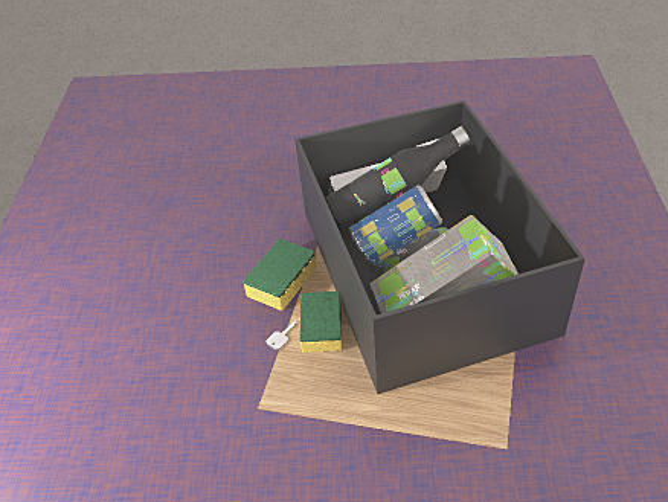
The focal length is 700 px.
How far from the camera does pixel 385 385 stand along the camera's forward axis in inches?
38.69

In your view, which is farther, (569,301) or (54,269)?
(54,269)

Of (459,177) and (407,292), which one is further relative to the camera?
(459,177)

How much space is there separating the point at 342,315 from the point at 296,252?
0.133 m

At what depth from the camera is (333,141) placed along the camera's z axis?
1.164m

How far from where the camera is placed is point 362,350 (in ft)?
3.367

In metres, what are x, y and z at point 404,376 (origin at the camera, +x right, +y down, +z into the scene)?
(0.101, 0.177, 0.982)

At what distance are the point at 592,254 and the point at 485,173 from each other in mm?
225

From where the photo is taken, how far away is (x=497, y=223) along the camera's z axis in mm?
1167

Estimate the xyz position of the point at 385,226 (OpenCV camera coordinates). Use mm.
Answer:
(73, -35, 991)

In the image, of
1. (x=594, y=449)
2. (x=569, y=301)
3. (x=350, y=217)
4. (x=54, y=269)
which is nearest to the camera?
(x=594, y=449)

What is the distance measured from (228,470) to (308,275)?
1.146 ft

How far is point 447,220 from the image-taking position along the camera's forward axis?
122.7cm

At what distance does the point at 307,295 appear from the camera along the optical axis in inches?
43.01

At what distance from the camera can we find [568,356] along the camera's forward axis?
1.011 m

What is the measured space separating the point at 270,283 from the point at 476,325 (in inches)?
13.35

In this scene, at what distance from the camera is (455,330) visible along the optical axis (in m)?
0.941
